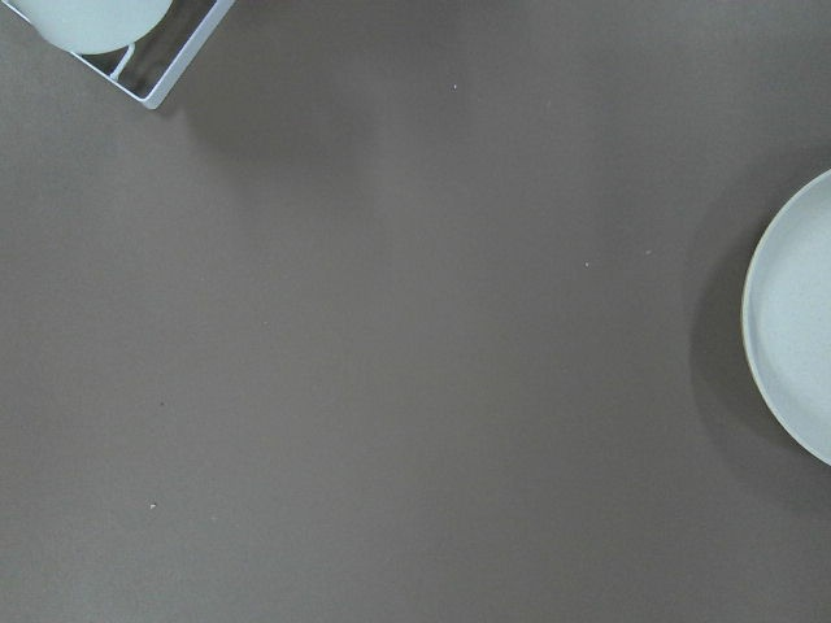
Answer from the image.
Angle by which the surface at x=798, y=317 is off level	0°
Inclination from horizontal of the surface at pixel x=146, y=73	3°
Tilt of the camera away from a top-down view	2°
